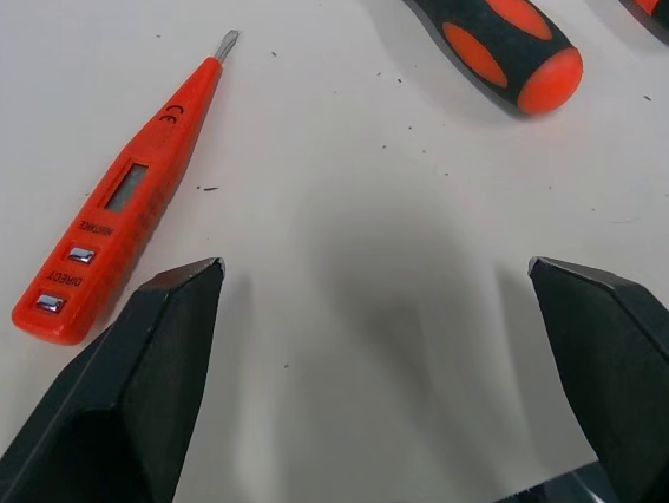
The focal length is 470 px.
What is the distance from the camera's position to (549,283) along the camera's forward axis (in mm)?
97

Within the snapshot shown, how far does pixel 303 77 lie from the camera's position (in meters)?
0.155

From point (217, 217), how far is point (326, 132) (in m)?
0.042

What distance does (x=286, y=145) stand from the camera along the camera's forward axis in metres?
0.142

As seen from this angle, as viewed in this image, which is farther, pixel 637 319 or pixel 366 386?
pixel 366 386

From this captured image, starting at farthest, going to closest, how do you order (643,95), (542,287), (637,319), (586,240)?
(643,95), (586,240), (542,287), (637,319)

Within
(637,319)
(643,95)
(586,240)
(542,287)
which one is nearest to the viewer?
(637,319)

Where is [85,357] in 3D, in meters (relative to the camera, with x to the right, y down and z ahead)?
(-0.036, 0.015, 0.067)

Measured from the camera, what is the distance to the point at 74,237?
0.122m

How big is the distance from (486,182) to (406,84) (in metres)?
0.044

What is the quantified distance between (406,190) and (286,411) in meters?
0.068

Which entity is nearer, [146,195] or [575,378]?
[575,378]

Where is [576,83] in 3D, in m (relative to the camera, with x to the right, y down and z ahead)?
(0.073, -0.051, 0.138)

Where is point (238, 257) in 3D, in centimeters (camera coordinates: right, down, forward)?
(-2.6, 0.2, 12.6)

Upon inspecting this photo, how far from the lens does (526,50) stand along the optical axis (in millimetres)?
136

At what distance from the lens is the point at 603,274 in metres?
0.083

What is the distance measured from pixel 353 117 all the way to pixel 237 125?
0.036 metres

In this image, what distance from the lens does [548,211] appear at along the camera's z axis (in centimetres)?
12.9

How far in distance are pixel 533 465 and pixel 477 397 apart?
0.018 meters

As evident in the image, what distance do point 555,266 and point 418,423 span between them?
46 mm

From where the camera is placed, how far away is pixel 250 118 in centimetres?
14.7

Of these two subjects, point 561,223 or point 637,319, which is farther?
point 561,223

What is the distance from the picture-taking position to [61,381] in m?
0.064
